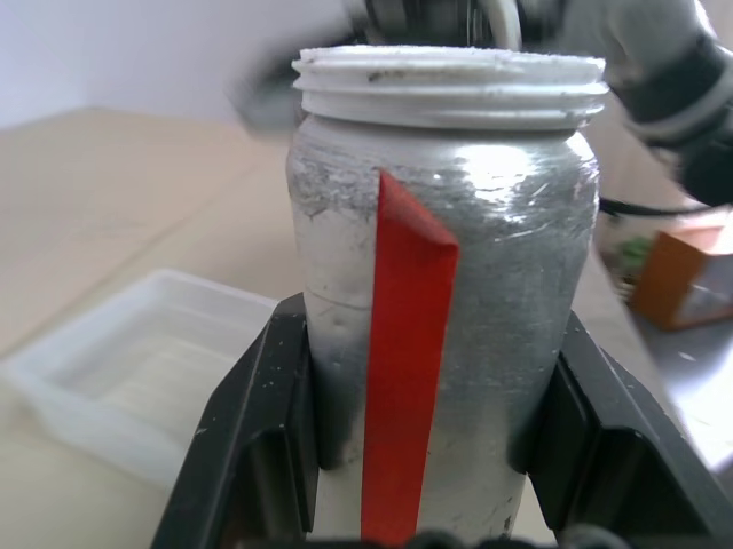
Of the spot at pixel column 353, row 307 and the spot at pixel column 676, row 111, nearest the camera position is the spot at pixel column 353, row 307.
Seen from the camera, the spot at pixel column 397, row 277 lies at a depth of 5.7 cm.
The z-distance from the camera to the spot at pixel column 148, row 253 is 37.7 cm.
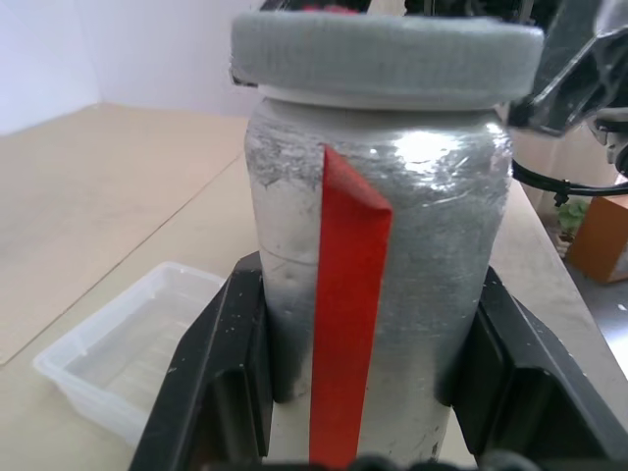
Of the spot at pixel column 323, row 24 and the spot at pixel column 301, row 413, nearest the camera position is the spot at pixel column 323, row 24.
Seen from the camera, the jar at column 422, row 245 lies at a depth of 5.7 cm.
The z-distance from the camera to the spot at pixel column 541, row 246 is 36.5 cm.
